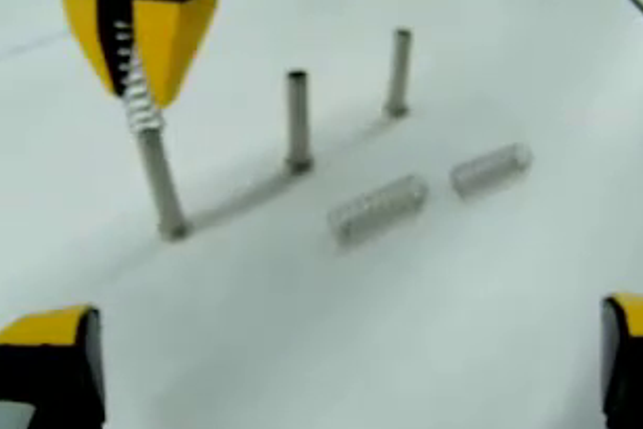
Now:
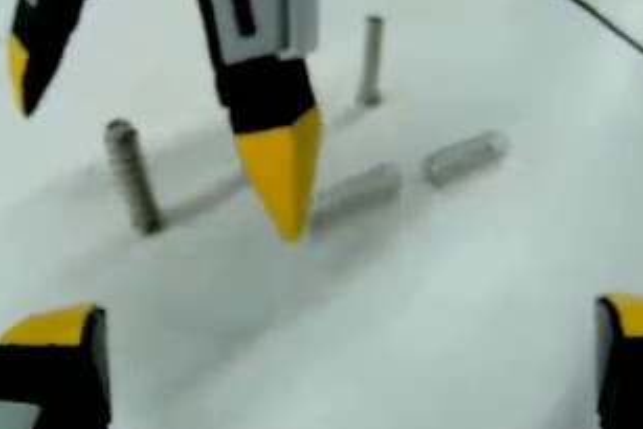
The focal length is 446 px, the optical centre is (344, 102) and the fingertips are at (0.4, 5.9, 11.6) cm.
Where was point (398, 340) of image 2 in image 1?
[420, 349]
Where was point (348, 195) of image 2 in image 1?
[375, 205]
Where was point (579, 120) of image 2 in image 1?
[599, 131]
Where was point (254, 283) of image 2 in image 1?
[276, 292]
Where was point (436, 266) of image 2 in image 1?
[460, 277]
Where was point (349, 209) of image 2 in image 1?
[376, 219]
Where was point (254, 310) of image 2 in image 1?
[274, 319]
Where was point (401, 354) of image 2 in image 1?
[421, 364]
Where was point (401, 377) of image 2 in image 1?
[420, 386]
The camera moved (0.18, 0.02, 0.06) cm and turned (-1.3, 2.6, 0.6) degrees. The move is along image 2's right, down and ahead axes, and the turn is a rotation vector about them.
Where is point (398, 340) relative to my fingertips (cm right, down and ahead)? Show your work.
Match in image 1: (420, 349)
Lens distortion: too large to triangulate
Depth ≈ 15.3 cm
Right of the camera ≈ 2.1 cm
Down from the camera ≈ 9.1 cm
From the fingertips = (right, down, depth) - fingertips = (2.1, 9.1, 15.3) - (0.4, 5.9, 11.6) = (1.7, 3.2, 3.7) cm
Between the fingers? no
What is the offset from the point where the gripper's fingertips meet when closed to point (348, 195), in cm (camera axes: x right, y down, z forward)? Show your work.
Match in image 1: (375, 205)
Lens distortion: small
Corrected for the turn = (375, 205) rotated by (1.3, -2.6, -0.6) degrees = (356, 194)
Disparity in x = 356 - 348 = 8 px, too small to triangulate
Depth ≈ 20.8 cm
Right of the camera = (x - centre x) × depth / focal length = (348 - 344) × 20.8 / 446 = 0.2 cm
Down from the camera = (y - centre y) × depth / focal length = (195 - 102) × 20.8 / 446 = 4.3 cm
From the fingertips = (right, down, depth) - fingertips = (0.2, 4.3, 20.8) - (0.4, 5.9, 11.6) = (-0.2, -1.6, 9.2) cm
Between the fingers? no
